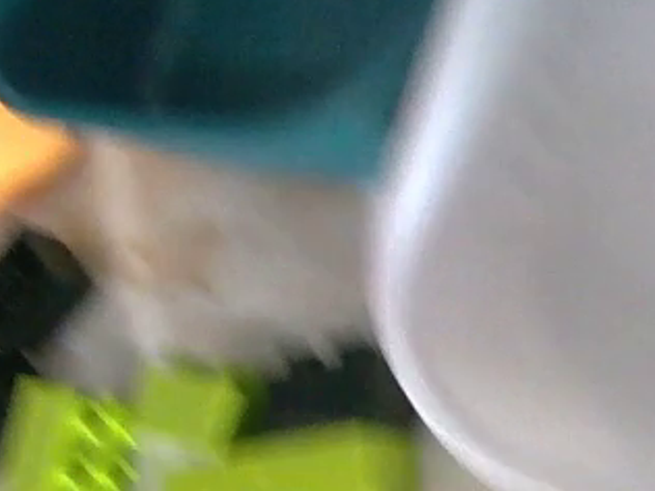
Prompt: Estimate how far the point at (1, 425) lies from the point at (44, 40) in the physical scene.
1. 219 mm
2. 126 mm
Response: 2

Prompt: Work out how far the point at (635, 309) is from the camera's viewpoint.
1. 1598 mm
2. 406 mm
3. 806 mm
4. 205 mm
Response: 4

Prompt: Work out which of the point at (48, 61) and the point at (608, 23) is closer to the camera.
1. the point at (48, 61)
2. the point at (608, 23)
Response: 2

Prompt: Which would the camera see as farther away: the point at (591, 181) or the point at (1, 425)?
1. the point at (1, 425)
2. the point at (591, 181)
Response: 1

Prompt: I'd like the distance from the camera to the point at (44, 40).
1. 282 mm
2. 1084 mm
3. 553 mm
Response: 1

